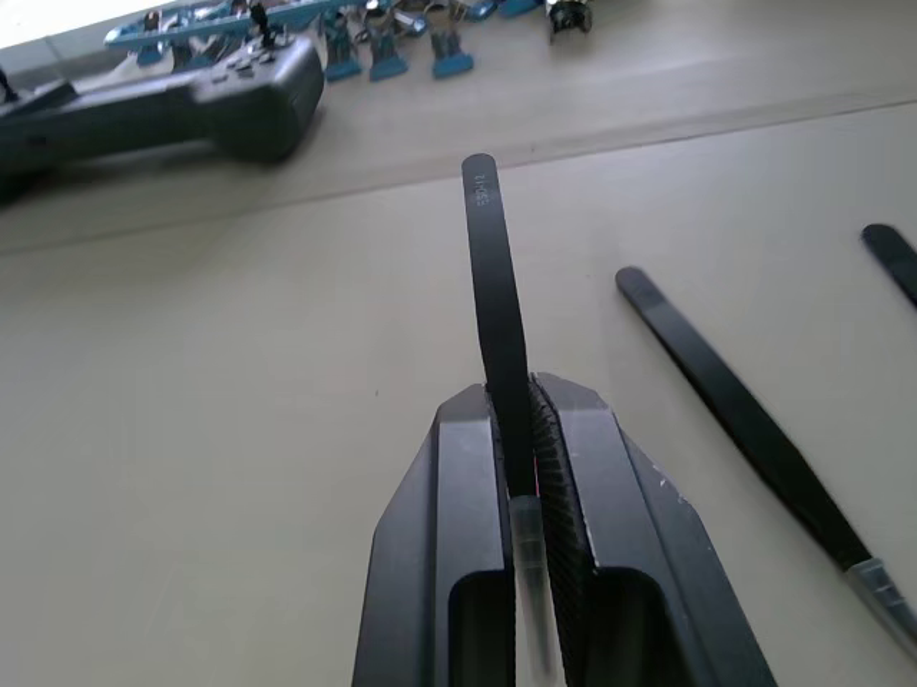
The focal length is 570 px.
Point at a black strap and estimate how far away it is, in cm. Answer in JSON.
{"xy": [771, 454], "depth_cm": 11.6}
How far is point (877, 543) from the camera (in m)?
0.101
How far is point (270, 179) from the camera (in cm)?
25.1
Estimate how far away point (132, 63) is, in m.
0.408
